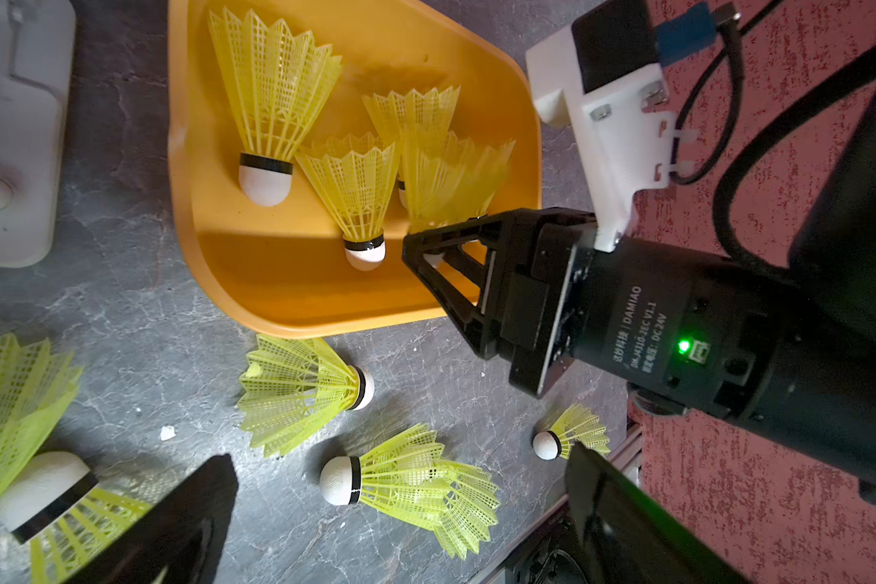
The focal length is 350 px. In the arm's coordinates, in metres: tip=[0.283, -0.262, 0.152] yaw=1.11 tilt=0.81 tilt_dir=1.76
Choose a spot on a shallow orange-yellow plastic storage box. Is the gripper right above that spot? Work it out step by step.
Shallow orange-yellow plastic storage box: at (267, 263)
Going straight down, the gripper lands at: (248, 362)
Gap right in the picture: about 0.010 m
Gap up in the picture: about 0.053 m
Picture right, in the arm's axes = (cos(yaw), sin(yaw)) = (cos(1.11), sin(1.11)) = (0.445, 0.896)
Picture up, in the arm's axes = (-sin(yaw), cos(yaw)) = (-0.896, 0.445)
Move = gap right * picture right + gap up * picture up = 0.010 * (0.445, 0.896) + 0.053 * (-0.896, 0.445) = (-0.043, 0.033) m
Goal = tip + move = (0.283, -0.262) + (-0.043, 0.033) = (0.240, -0.229) m
Length of the move = sqrt((-0.043)^2 + 0.033^2) = 0.054 m
Lined up (within 0.02 m)? 0.054 >= 0.02, so no
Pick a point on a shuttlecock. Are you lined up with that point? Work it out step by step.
Shuttlecock: at (281, 72)
Going straight down, the gripper lands at: (248, 362)
Gap right in the picture: about 0.001 m
Gap up in the picture: about 0.136 m
Picture right, in the arm's axes = (cos(yaw), sin(yaw)) = (cos(1.11), sin(1.11)) = (0.445, 0.896)
Picture up, in the arm's axes = (-sin(yaw), cos(yaw)) = (-0.896, 0.445)
Move = gap right * picture right + gap up * picture up = 0.001 * (0.445, 0.896) + 0.136 * (-0.896, 0.445) = (-0.121, 0.061) m
Goal = tip + move = (0.283, -0.262) + (-0.121, 0.061) = (0.162, -0.201) m
Length of the move = sqrt((-0.121)^2 + 0.061^2) = 0.136 m
Lined up (within 0.02 m)? 0.136 >= 0.02, so no
